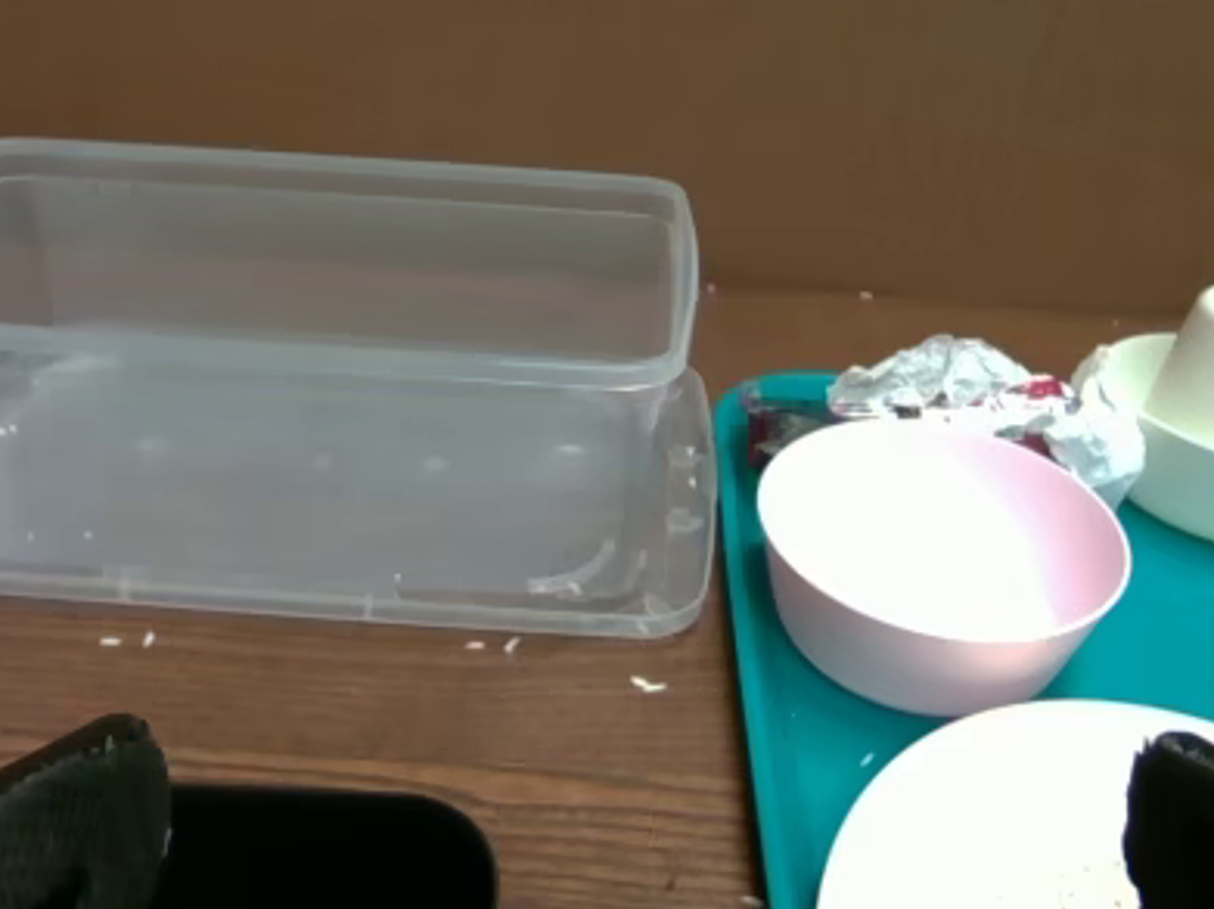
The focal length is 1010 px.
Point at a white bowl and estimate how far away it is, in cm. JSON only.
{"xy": [948, 553], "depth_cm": 37.2}
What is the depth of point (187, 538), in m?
0.34
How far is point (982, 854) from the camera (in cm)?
27.4
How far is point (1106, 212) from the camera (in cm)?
58.7
